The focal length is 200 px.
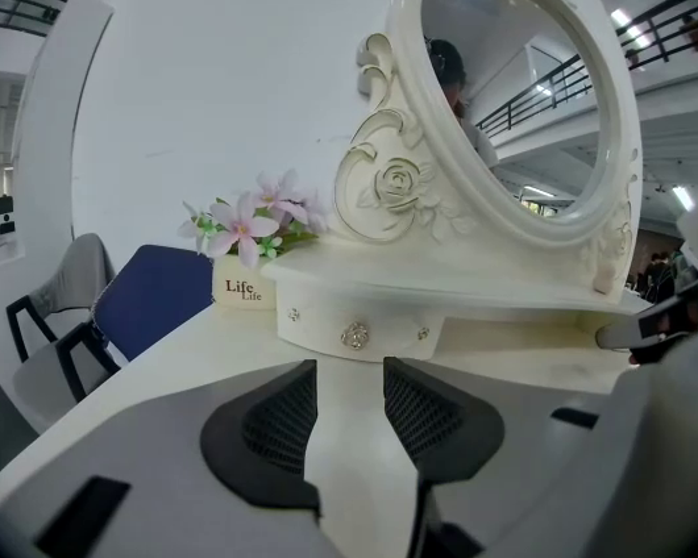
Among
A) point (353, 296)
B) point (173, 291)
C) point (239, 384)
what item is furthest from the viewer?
point (173, 291)

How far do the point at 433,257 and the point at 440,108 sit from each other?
0.204 m

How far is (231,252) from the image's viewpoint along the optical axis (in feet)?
0.752

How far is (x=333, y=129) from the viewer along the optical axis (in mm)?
256

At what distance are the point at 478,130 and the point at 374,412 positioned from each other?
0.396m

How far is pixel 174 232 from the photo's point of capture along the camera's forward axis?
33.7 cm

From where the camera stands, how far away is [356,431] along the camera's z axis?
132 millimetres

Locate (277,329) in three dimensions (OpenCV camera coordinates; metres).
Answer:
(-0.084, 0.060, 0.224)

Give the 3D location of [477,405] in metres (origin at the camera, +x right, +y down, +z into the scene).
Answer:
(0.042, 0.042, 0.053)

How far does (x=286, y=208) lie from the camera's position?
193 mm

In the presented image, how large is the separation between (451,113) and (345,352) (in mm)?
314

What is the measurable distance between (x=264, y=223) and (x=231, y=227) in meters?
0.032

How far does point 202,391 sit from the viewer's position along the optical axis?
0.200 ft

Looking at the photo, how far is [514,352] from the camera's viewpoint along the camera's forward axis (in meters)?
0.215

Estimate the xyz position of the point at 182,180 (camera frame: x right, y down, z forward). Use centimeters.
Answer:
(-33.5, -19.2, 30.1)

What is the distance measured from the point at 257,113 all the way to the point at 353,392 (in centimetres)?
41.7

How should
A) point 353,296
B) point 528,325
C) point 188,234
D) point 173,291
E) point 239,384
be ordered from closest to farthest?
1. point 239,384
2. point 353,296
3. point 188,234
4. point 528,325
5. point 173,291

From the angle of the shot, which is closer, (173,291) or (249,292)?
(249,292)

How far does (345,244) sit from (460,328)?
204mm

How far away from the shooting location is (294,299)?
0.183 meters

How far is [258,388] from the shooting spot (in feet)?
0.225

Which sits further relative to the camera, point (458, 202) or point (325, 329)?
point (458, 202)

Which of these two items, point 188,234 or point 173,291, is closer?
point 188,234
